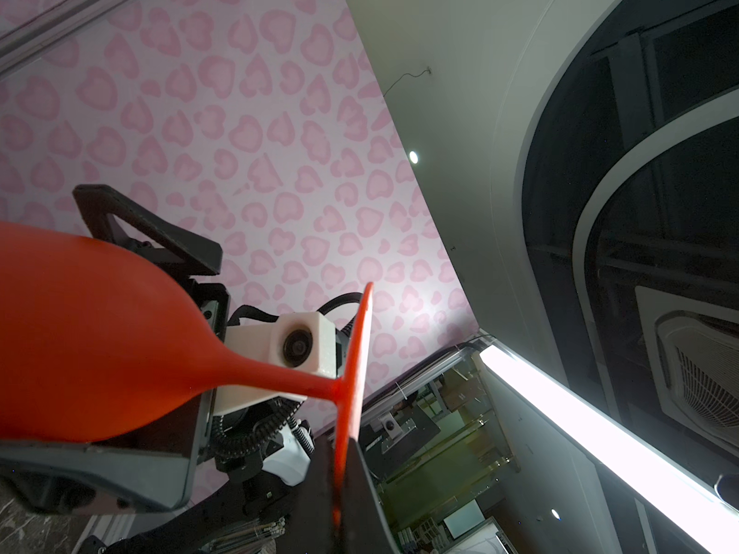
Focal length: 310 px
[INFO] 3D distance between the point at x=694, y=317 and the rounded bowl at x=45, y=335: 2.558 m
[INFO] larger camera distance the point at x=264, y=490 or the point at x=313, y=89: the point at x=313, y=89
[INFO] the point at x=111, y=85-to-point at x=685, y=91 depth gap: 1.149 m
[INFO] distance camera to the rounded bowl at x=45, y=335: 0.079 m
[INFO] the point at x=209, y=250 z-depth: 0.181 m
